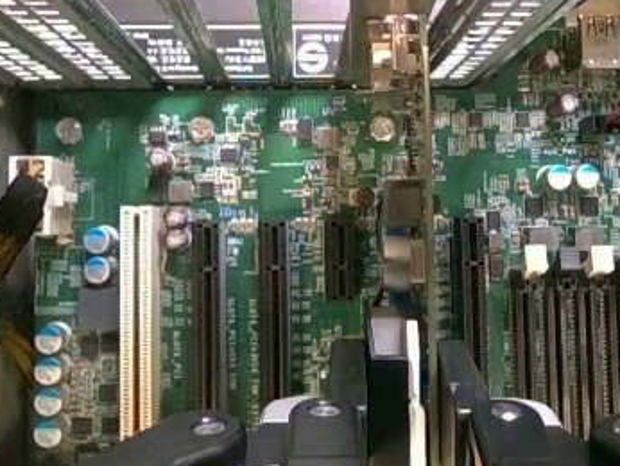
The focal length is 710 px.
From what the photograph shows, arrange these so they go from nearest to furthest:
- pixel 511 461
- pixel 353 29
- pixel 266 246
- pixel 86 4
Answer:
pixel 511 461, pixel 86 4, pixel 353 29, pixel 266 246

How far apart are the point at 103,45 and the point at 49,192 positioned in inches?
2.02

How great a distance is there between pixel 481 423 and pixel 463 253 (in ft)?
0.377

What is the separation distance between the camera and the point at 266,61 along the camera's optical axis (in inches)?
7.73

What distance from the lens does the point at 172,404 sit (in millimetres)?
223

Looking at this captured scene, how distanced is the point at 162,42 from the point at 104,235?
7.0 cm

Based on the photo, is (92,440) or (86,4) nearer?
(86,4)

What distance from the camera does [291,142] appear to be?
0.227 metres

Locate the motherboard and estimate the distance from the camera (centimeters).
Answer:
[257, 171], 22.7 centimeters

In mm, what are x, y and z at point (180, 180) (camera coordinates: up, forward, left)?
(17, 226, 41)

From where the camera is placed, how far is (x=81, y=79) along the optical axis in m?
0.212

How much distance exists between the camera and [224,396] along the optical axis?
0.222m

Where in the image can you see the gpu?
(393,386)

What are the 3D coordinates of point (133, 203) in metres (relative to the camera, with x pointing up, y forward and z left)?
(0.010, 0.226, 0.056)

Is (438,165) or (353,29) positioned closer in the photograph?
(353,29)

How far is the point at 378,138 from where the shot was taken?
0.746 feet

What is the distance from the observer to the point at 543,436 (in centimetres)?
10.4

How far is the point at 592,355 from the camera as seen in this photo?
0.224m

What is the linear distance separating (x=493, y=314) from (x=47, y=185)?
14.1 centimetres
